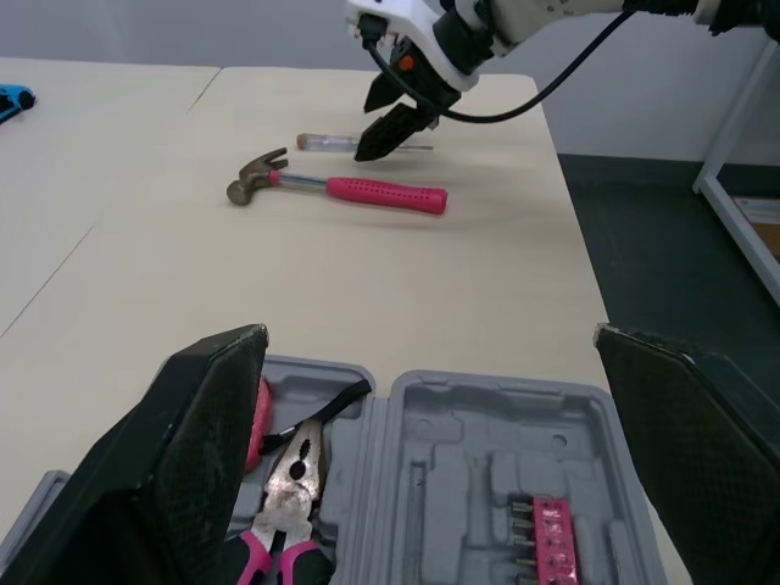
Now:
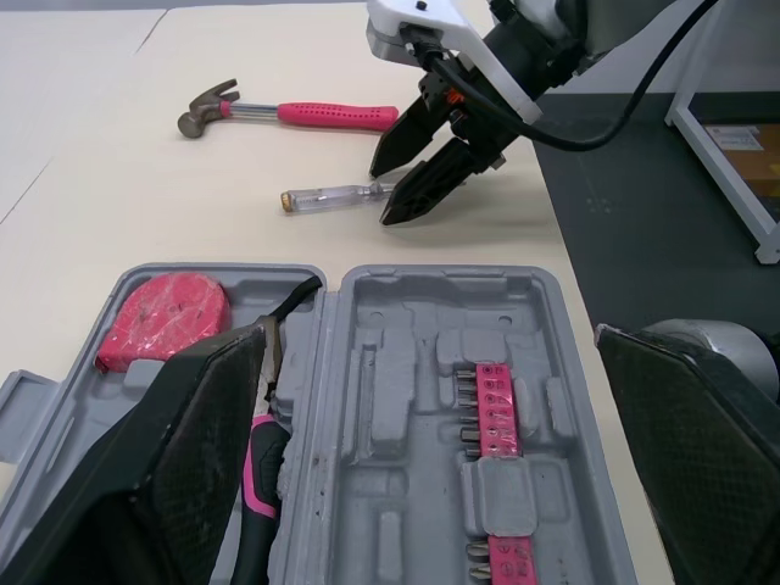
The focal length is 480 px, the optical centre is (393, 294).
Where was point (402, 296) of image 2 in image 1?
[453, 407]
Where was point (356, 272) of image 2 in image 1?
[407, 378]
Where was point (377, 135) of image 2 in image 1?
[425, 217]
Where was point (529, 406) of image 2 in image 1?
[593, 556]
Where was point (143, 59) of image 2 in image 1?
[195, 116]
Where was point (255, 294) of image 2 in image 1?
[299, 389]
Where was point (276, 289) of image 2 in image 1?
[321, 386]
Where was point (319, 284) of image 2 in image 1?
[368, 389]
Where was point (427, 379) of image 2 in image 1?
[478, 507]
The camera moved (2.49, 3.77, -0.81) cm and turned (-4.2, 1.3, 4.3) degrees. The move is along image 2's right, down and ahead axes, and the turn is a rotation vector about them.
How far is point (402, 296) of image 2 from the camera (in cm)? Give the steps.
Same point in image 1: (453, 407)
Lens distortion: small
With the camera's turn undone = (453, 407) rotated by (4.2, -1.3, -4.3) degrees = (448, 366)
Disparity in y = 366 - 296 = 70 px
Pixels from centre = 366 - 294 = 72 px
Depth = (focal length * move down - pixels from centre * move ahead) / disparity = (480 * 3.77 - 72 * (-0.81)) / 70 = (1809.6 - (-58.32)) / 70 = 1867.92 / 70 = 26.7 cm
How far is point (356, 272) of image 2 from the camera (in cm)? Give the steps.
Same point in image 1: (407, 378)
Lens distortion: small
With the camera's turn undone = (407, 378) rotated by (4.2, -1.3, -4.3) degrees = (401, 341)
Disparity in y = 341 - 272 = 69 px
Pixels from centre = 341 - 294 = 47 px
Depth = (focal length * move down - pixels from centre * move ahead) / disparity = (480 * 3.77 - 47 * (-0.81)) / 69 = (1809.6 - (-38.07)) / 69 = 1847.67 / 69 = 26.8 cm
